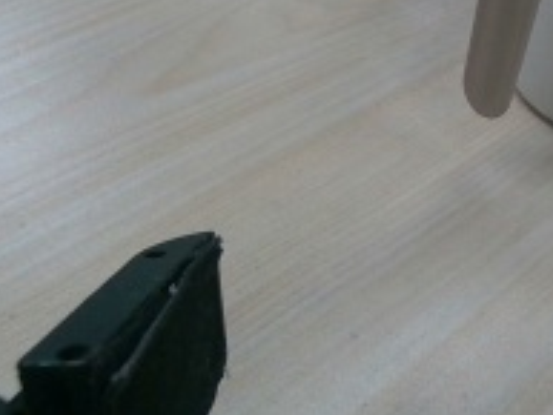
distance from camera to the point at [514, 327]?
15 centimeters

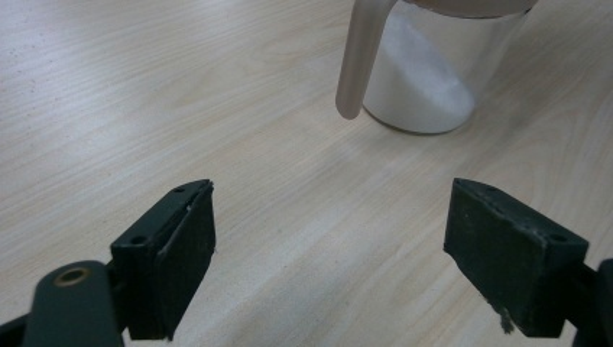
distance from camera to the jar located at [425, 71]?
17 centimeters

